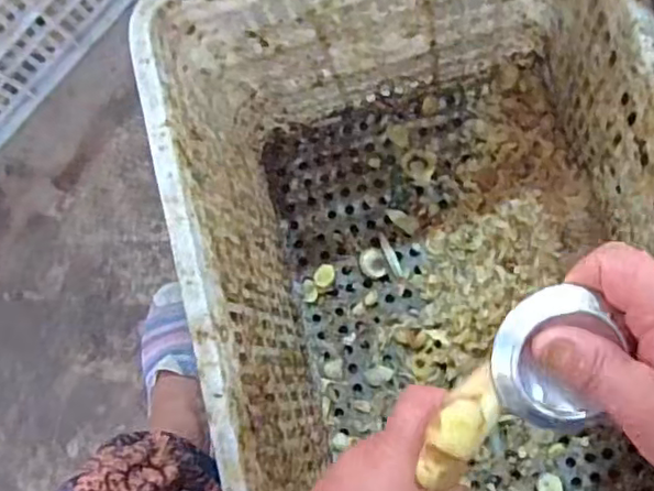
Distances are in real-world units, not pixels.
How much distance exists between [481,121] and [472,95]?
40 mm

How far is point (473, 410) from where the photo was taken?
0.269 metres

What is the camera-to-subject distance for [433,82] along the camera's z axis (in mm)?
739

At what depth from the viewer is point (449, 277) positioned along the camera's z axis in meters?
0.700

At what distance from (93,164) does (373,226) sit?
13.83 inches

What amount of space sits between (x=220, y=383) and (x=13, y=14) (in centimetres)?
52.5

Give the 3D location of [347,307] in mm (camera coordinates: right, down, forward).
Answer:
(25, 70, 725)

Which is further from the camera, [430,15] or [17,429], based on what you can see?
[17,429]

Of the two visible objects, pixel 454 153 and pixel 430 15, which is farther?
pixel 454 153

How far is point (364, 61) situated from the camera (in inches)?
26.30

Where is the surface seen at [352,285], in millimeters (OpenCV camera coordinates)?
(30, 46, 726)

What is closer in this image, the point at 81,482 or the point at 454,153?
the point at 81,482

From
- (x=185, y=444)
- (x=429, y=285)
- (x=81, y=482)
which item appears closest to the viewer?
(x=81, y=482)

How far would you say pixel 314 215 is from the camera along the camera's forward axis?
29.64 inches

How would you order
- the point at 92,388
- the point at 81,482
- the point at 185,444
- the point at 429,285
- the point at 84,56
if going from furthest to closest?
the point at 84,56
the point at 92,388
the point at 429,285
the point at 185,444
the point at 81,482

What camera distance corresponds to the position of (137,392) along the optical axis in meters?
0.764

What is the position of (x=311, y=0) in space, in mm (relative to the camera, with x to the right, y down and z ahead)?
(-9, -195, 565)

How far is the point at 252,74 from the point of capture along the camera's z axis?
2.142 feet

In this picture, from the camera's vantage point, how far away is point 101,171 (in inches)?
32.91

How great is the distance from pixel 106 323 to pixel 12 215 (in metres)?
0.180

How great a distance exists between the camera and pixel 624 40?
465 mm

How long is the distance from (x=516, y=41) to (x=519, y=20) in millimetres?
37

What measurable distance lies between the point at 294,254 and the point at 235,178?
0.137 m
